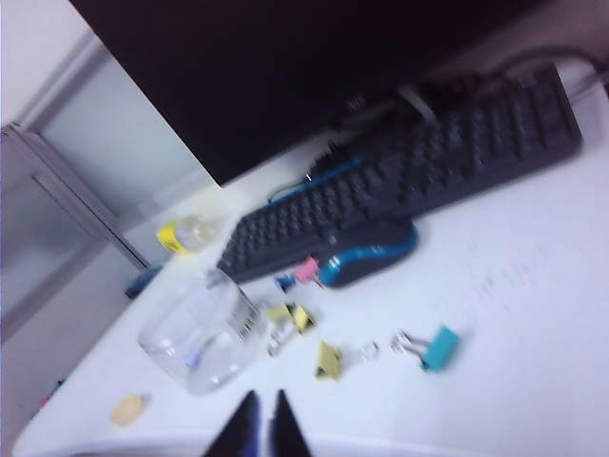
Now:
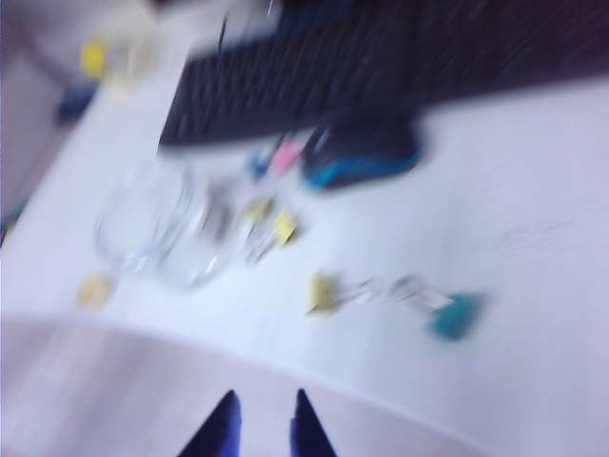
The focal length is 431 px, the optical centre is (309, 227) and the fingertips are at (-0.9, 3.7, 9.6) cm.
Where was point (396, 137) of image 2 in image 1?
[392, 229]
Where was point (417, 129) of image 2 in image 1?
[412, 225]
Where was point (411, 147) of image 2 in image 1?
[405, 235]
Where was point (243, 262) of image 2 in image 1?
[266, 355]
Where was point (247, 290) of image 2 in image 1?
[266, 375]
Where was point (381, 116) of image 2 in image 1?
[381, 219]
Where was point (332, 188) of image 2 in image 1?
[344, 282]
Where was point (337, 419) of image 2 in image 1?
out of view
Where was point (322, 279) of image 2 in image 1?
[327, 346]
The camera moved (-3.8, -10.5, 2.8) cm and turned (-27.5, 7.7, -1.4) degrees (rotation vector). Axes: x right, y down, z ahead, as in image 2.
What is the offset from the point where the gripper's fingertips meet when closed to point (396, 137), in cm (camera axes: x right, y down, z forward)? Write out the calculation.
Same point in image 1: (392, 229)
Lens distortion: small
Corrected for the turn = (392, 229) rotated by (27.5, -7.7, 1.4) degrees = (341, 9)
Disparity in y = 9 - 137 = -128 px
Pixels from centre = 9 - 227 = -218 px
Depth = (focal length · move down - pixels from centre · move ahead) / disparity = (431 · (-10.5) - (-218) · 2.8) / (-128) = (-4525.5 - (-610.4)) / (-128) = -3915.1 / (-128) = 30.6 cm
Right of the camera = (x - centre x) · depth / focal length = (396 - 309) · 30.6 / 431 = 6.2 cm
Down from the camera = (y - centre y) · depth / focal length = (137 - 227) · 30.6 / 431 = -6.4 cm
From the fingertips = (right, down, depth) - fingertips = (6.2, -6.4, 30.6) - (-0.9, 3.7, 9.6) = (7.1, -10.1, 21.0) cm
Between the fingers? no
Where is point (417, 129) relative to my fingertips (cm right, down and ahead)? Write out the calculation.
Same point in image 1: (412, 225)
Lens distortion: small
Corrected for the turn = (412, 225) rotated by (27.5, -7.7, 1.4) degrees = (363, 5)
Disparity in y = 5 - 129 = -124 px
Pixels from centre = 5 - 227 = -222 px
Depth = (focal length · move down - pixels from centre · move ahead) / disparity = (431 · (-10.5) - (-222) · 2.8) / (-124) = (-4525.5 - (-621.6)) / (-124) = -3903.9 / (-124) = 31.5 cm
Right of the camera = (x - centre x) · depth / focal length = (417 - 309) · 31.5 / 431 = 7.9 cm
Down from the camera = (y - centre y) · depth / focal length = (129 - 227) · 31.5 / 431 = -7.2 cm
From the fingertips = (right, down, depth) - fingertips = (7.9, -7.2, 31.5) - (-0.9, 3.7, 9.6) = (8.8, -10.9, 21.9) cm
Between the fingers? no
